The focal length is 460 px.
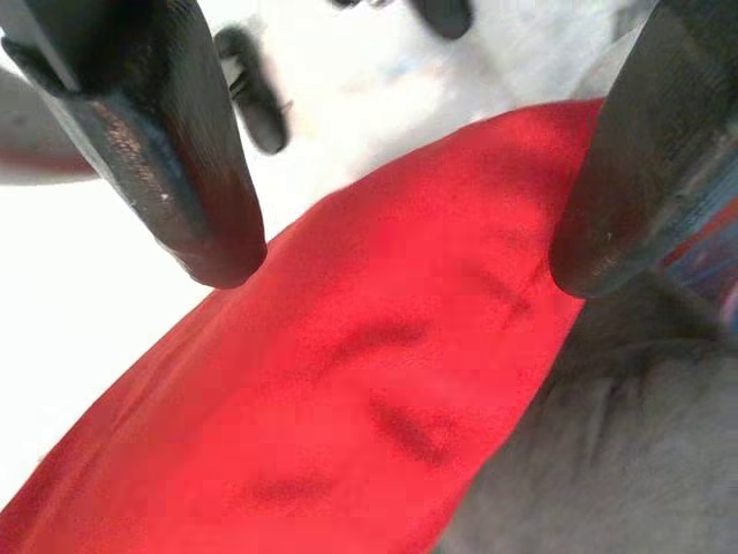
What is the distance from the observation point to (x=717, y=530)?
0.222 meters

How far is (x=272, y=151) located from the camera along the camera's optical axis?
27.84 inches

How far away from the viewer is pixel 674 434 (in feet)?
0.735

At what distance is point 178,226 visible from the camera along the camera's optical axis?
67mm

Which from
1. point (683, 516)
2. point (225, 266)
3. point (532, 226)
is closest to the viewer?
point (225, 266)

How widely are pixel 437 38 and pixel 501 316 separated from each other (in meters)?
0.644

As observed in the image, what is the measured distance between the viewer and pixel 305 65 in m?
0.671

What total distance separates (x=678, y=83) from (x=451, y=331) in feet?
0.209

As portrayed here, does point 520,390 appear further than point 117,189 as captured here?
Yes

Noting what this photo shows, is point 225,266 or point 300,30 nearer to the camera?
point 225,266

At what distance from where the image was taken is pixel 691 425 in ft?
0.730

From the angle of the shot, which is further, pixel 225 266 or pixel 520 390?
pixel 520 390

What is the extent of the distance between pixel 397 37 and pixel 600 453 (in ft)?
1.985

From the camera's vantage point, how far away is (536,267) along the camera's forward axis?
0.105 metres

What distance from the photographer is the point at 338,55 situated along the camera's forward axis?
2.172 ft

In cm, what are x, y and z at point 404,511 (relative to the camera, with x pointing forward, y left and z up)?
(10.3, -0.7, -5.3)

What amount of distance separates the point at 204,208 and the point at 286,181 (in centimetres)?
70.9

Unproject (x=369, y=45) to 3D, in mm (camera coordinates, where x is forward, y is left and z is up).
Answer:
(653, 5, 341)

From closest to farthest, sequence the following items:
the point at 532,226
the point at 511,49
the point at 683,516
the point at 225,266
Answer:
the point at 225,266 → the point at 532,226 → the point at 683,516 → the point at 511,49

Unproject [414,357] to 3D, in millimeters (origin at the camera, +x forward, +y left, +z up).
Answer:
(105, -10, -18)

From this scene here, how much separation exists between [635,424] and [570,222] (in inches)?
7.45

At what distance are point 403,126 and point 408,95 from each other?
4.5 centimetres

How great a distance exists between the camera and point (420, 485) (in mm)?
104
